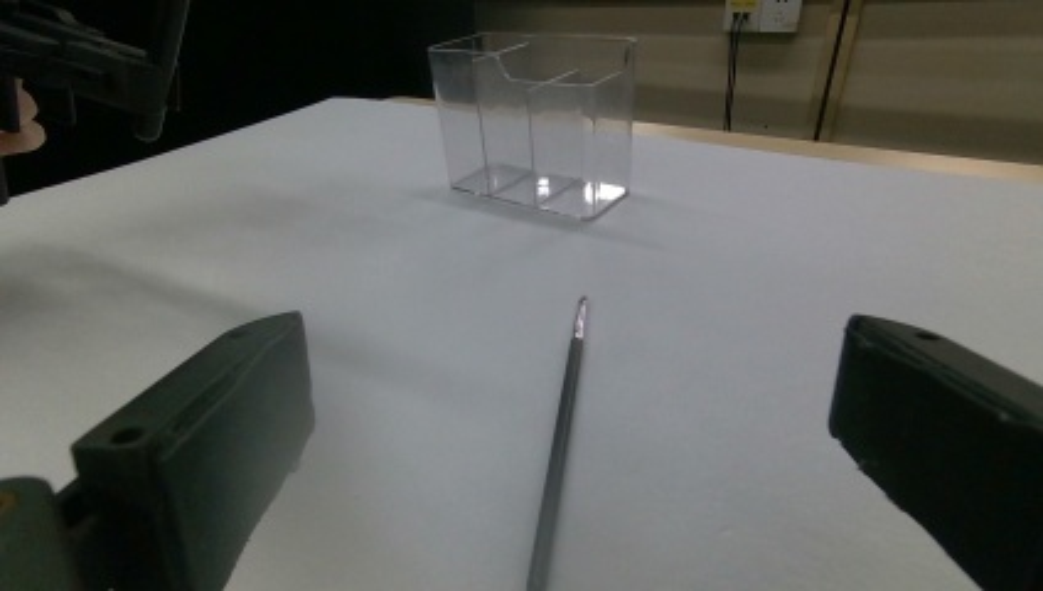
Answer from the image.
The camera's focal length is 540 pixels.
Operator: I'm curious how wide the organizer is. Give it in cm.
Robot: Approx. 13.1cm
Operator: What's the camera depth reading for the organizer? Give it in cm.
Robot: Approx. 31.6cm
